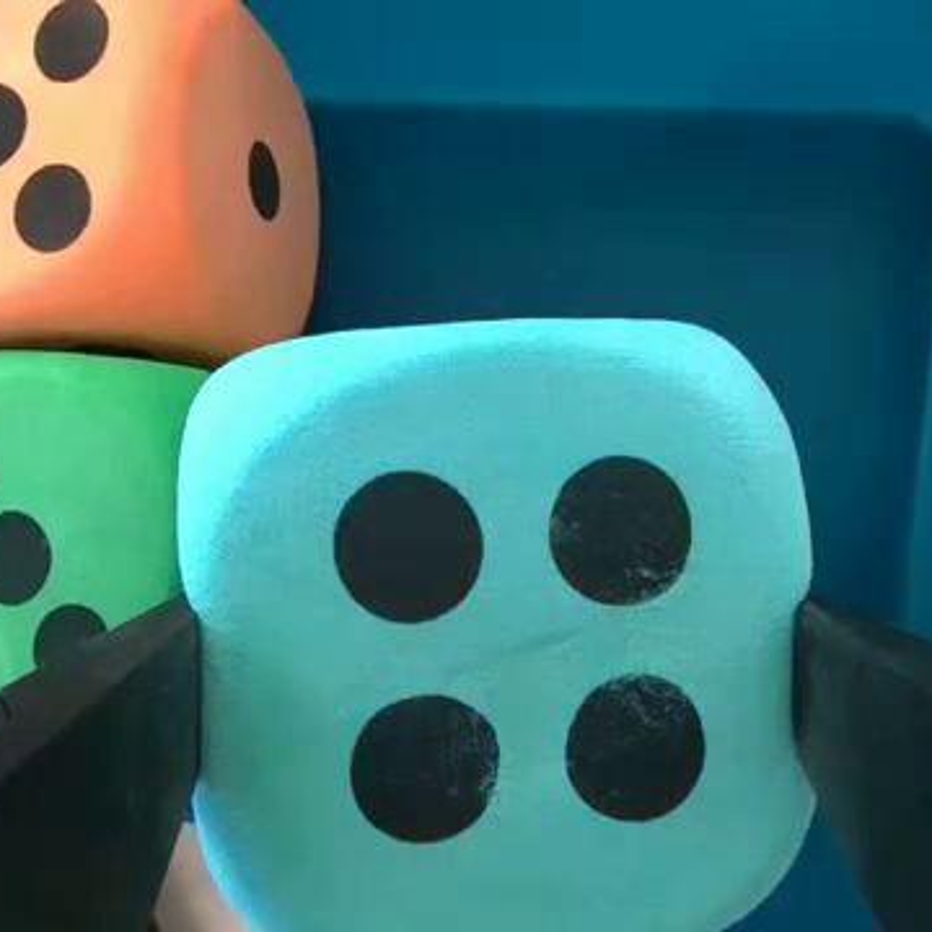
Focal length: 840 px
Find the left/right offset of the orange-red die relative to the tips of the gripper. (Unit: inches) No need to be exact.

Left: 3 inches.

Measure how far the blue tray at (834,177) is from the gripper's fingertips. (Unit: inches) No need to be exact.

6 inches.

For the orange-red die, give the up-or-down offset from the gripper's boresight in the wrist image. (Unit: inches) No need to be exact.

Up: 2 inches.

What is the remaining forward travel for the fingers to reach the orange-red die in inches? No need to be exact.

3 inches.

